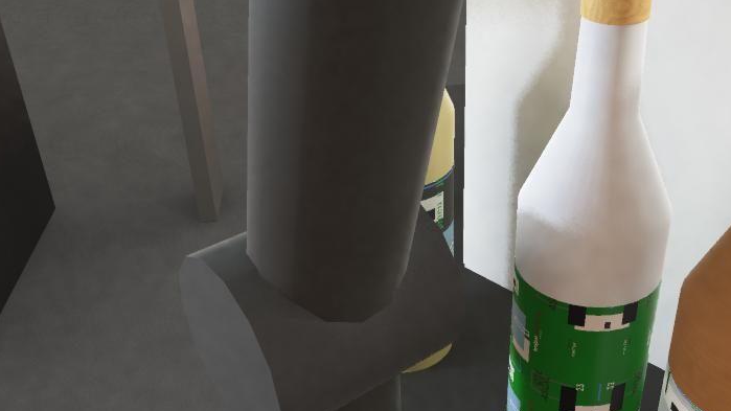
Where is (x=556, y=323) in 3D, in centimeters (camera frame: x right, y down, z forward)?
(9.6, 5.9, 40.4)

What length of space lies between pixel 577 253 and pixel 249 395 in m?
0.162

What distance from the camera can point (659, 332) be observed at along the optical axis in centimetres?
55.0

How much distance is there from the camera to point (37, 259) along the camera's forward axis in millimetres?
2282

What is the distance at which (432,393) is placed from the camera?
0.555m

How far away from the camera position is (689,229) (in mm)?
498

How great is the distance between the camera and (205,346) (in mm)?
386

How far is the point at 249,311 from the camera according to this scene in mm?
324

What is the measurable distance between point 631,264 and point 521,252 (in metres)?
0.056

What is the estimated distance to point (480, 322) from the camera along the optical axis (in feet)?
2.016

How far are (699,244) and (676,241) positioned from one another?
16 millimetres

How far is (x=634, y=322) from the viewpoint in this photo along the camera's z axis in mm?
400

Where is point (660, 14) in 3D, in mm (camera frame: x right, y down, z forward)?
(168, -109, 455)

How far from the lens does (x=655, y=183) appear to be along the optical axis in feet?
1.235

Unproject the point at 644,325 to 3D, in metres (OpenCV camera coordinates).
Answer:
(0.142, 0.061, 0.407)

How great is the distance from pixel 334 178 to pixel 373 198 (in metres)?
0.018
